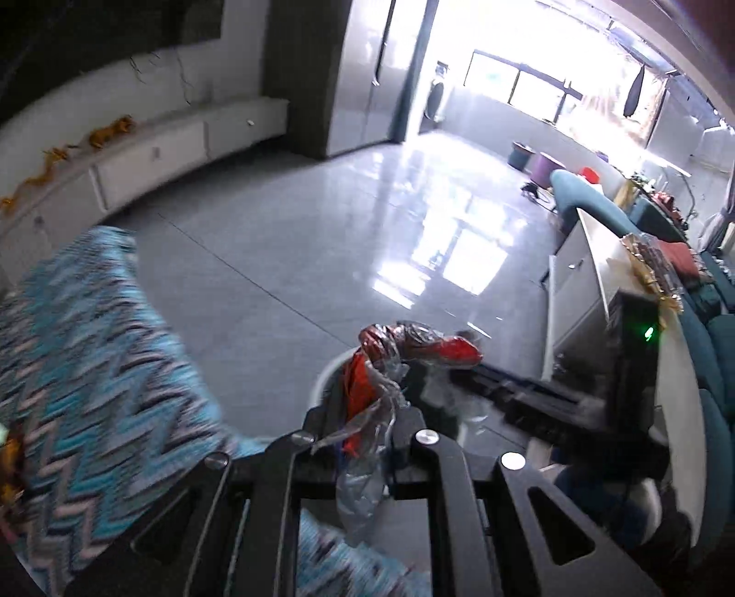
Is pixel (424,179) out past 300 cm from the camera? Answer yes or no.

No

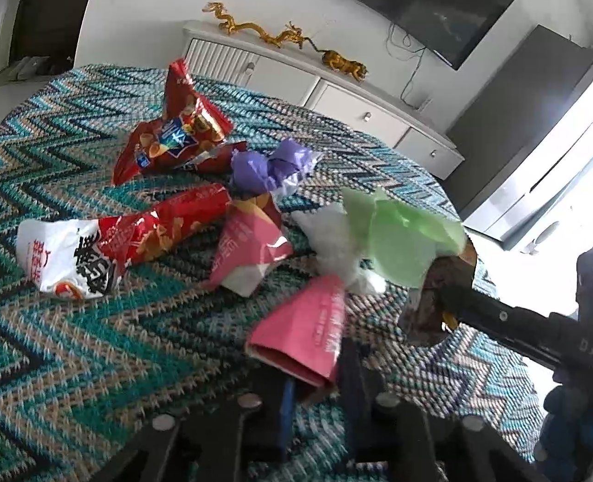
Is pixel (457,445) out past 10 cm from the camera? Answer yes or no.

No

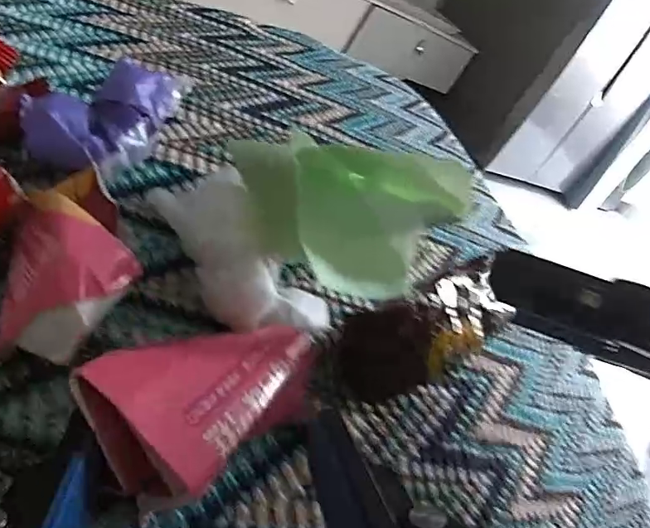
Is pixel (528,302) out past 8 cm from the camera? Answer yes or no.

Yes

